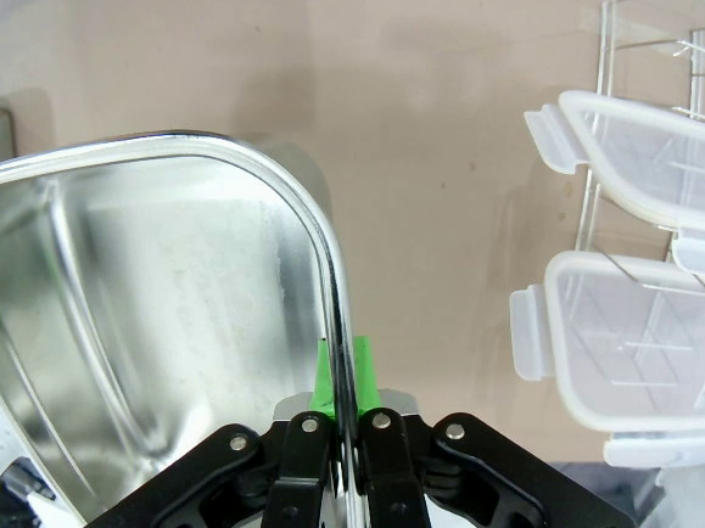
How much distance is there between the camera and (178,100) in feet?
1.09

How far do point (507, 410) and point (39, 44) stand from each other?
1.940ft

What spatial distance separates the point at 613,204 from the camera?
31.4cm

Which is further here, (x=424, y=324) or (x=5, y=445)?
(x=5, y=445)

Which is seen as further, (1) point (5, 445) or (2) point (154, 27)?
(1) point (5, 445)

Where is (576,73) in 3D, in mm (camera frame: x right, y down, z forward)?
(169, -142, 283)

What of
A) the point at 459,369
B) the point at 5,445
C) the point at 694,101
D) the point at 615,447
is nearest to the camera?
the point at 615,447

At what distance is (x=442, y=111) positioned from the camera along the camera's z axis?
0.31 metres

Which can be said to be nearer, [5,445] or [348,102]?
[348,102]

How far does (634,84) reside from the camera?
276 mm

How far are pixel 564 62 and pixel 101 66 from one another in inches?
15.18

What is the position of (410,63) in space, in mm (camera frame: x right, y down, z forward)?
(43, -146, 300)

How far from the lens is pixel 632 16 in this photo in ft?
0.84

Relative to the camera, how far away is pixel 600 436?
1.307 ft

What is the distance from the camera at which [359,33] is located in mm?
296

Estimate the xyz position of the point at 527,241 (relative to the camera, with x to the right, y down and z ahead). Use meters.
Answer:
(0.140, -0.018, 0.337)

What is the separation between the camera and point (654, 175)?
298 mm

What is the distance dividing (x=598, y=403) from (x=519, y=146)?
0.19 metres

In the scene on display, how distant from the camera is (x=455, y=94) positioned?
0.30m

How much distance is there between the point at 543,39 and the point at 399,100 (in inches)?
4.73

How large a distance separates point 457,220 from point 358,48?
0.15m

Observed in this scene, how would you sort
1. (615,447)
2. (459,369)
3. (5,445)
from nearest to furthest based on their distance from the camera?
1. (615,447)
2. (459,369)
3. (5,445)

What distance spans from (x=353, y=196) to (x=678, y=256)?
23.9cm
